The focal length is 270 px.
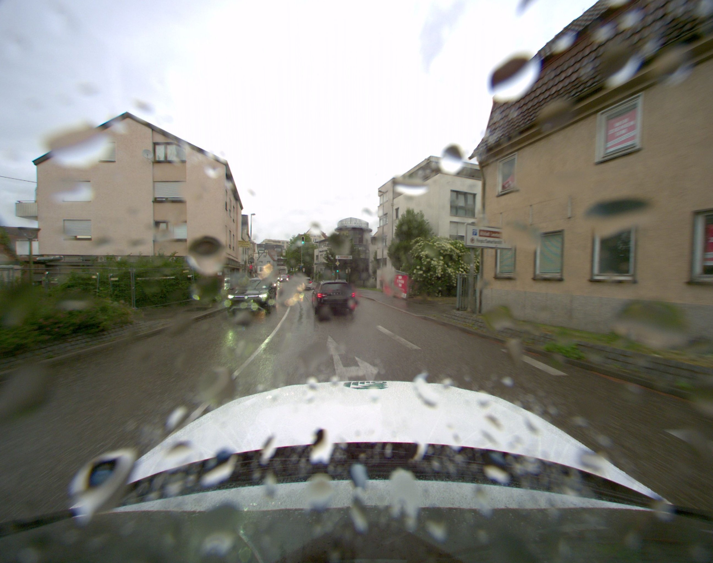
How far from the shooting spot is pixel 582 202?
7.66 m

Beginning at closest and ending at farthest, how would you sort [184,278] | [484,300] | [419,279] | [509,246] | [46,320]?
1. [46,320]
2. [509,246]
3. [484,300]
4. [184,278]
5. [419,279]

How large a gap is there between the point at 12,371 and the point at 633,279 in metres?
12.9

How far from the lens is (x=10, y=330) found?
484cm

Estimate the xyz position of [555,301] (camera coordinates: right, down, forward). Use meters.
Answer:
(6.07, 0.67, 8.35)

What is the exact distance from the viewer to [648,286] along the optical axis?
20.8ft

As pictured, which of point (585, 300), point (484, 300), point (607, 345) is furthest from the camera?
point (484, 300)

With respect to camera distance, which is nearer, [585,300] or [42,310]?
[42,310]

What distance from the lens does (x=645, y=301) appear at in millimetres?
6366

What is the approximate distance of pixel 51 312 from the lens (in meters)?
5.45

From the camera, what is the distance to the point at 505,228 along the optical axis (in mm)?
9272

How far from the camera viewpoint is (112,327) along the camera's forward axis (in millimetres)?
6711

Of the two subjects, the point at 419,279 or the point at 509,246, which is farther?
the point at 419,279

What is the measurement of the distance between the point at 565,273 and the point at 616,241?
167 centimetres

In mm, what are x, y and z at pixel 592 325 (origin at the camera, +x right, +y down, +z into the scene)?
(6401, 1244, 7381)

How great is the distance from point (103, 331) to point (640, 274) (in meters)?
13.4

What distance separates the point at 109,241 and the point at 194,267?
293 inches

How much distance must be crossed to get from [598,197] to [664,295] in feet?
9.37

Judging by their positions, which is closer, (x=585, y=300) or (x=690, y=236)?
(x=690, y=236)

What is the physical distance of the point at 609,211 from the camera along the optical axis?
23.0 feet

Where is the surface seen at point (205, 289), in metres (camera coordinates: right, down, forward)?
(-9.63, 0.59, 16.44)

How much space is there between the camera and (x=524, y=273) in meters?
9.35

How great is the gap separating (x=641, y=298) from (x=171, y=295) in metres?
19.3
